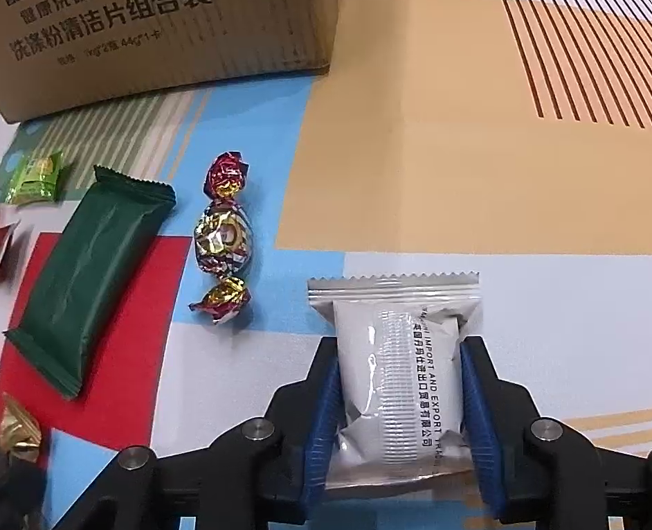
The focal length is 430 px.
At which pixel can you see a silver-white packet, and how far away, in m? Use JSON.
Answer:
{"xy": [399, 374], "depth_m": 0.104}

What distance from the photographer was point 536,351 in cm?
12.2

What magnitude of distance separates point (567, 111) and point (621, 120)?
30mm

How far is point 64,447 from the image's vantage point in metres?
0.132

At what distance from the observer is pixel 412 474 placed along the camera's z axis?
3.86 inches

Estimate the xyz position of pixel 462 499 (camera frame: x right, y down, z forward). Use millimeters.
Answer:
(37, 69, 107)

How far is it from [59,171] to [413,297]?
18.8cm

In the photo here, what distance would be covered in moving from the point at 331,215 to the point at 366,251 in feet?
0.066

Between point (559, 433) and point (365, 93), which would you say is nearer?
point (559, 433)

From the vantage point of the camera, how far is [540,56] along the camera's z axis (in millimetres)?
185

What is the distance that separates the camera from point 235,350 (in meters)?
0.140

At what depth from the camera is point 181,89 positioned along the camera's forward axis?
211mm

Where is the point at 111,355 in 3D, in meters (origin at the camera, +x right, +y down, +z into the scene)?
(-0.083, 0.035, 0.146)

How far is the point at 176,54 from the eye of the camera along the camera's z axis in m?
0.185

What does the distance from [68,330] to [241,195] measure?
0.090 meters

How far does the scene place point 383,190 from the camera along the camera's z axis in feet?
0.522

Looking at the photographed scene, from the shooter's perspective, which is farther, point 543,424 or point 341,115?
point 341,115

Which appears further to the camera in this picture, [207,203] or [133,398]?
[207,203]
